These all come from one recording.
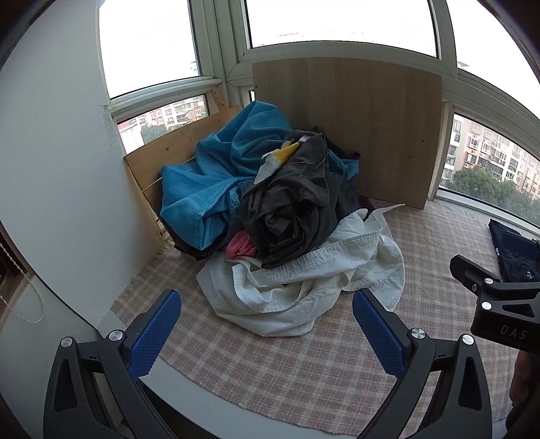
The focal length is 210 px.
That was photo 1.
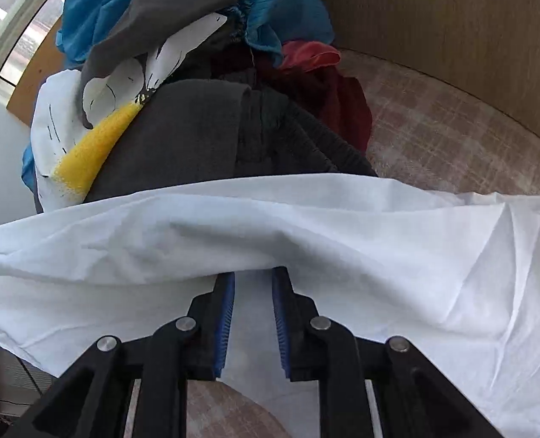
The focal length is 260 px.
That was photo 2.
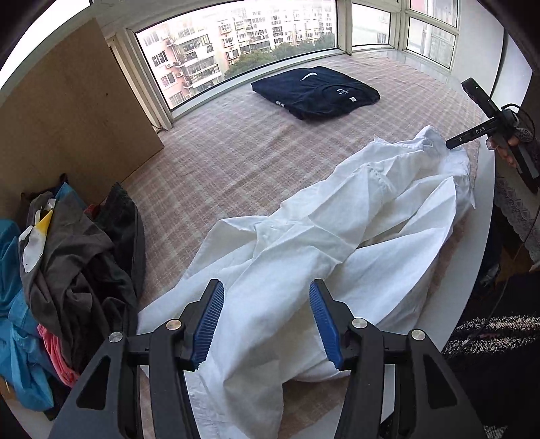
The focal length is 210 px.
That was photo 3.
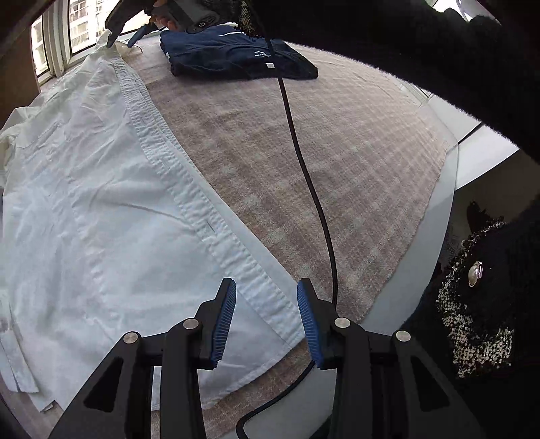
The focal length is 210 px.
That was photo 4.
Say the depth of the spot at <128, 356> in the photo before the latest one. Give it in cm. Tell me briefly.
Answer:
Depth: 5.5 centimetres.
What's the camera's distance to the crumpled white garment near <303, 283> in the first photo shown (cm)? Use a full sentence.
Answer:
The crumpled white garment near <303, 283> in the first photo shown sits about 32.6 centimetres away.
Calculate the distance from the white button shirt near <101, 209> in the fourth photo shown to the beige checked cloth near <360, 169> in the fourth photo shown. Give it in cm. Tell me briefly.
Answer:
The distance is about 30.9 centimetres.
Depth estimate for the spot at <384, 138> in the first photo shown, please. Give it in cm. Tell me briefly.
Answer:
Maybe 46.0 centimetres.
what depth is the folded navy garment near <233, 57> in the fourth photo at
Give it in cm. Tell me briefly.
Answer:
About 25.2 centimetres.
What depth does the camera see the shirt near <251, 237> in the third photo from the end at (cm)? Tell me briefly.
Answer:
About 10.1 centimetres from the camera.
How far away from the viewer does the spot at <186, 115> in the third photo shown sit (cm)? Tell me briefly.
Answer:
It's roughly 53.2 centimetres from the lens.
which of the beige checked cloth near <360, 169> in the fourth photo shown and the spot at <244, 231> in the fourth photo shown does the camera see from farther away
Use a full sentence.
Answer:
My answer is the beige checked cloth near <360, 169> in the fourth photo shown.
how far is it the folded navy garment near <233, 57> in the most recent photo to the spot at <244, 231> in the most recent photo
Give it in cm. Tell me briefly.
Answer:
About 29.3 centimetres, straight-line.
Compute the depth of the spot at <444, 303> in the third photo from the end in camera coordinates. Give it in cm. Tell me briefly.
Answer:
About 11.3 centimetres.
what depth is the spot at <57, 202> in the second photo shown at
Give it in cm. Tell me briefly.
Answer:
About 11.0 centimetres from the camera.
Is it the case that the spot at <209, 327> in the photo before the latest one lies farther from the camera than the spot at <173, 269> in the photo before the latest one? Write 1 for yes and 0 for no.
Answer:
0
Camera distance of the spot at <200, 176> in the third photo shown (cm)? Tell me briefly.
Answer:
Close to 39.3 centimetres.
